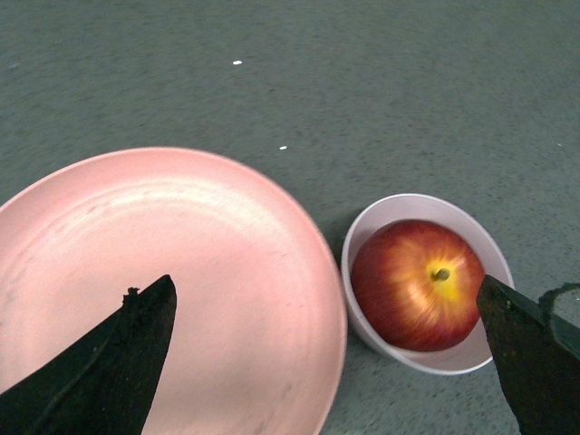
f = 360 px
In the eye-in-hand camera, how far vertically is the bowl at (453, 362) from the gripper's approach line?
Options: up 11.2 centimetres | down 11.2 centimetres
down 11.2 centimetres
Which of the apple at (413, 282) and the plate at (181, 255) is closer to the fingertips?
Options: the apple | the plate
the apple
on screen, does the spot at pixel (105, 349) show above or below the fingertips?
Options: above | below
below
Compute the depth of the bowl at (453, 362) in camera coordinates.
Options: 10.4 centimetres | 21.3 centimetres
21.3 centimetres
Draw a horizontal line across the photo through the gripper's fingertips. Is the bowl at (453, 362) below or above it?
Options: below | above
below
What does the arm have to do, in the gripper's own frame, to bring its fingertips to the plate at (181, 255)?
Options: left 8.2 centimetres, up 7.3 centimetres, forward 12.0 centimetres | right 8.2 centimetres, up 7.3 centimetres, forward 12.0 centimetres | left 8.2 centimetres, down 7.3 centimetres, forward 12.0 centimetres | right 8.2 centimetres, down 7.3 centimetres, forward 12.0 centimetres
left 8.2 centimetres, down 7.3 centimetres, forward 12.0 centimetres
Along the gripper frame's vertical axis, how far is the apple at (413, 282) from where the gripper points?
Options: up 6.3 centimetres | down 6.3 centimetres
down 6.3 centimetres
